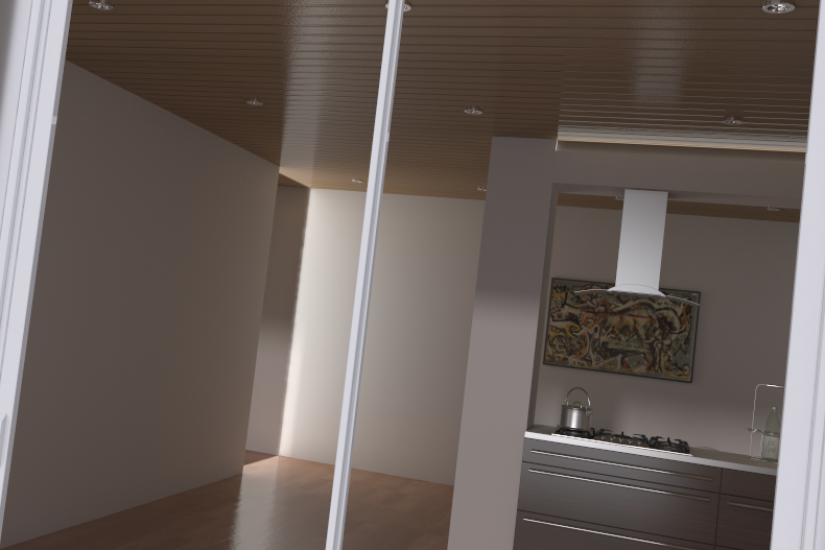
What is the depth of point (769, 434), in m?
5.428
